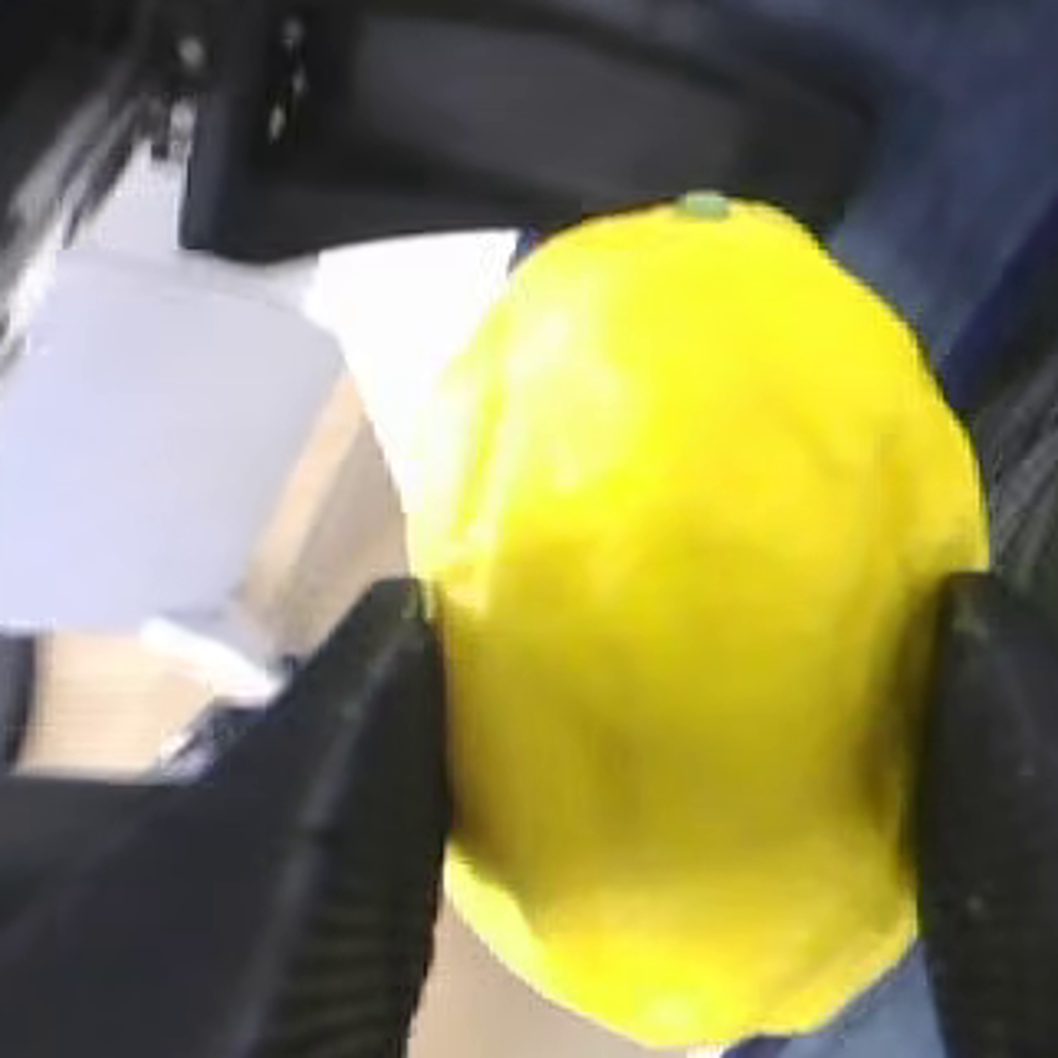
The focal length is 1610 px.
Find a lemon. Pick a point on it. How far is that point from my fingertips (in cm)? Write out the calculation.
Where the fingertips would meet: at (680, 686), depth ~ 12.1 cm
Lemon: at (698, 507), depth ~ 10.9 cm
Ahead = object depth - fingertip depth = 10.9 - 12.1 = -1.2 cm
Right of the fingertips ~ 0.1 cm
Down from the fingertips ~ -1.5 cm
Distance = sqrt(ahead**2 + right**2 + down**2) = sqrt((-1.2)**2 + 0.1**2 + (-1.5)**2) = 1.9 cm
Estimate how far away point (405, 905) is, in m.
0.102
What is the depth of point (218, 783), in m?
0.088
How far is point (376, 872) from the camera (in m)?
0.094
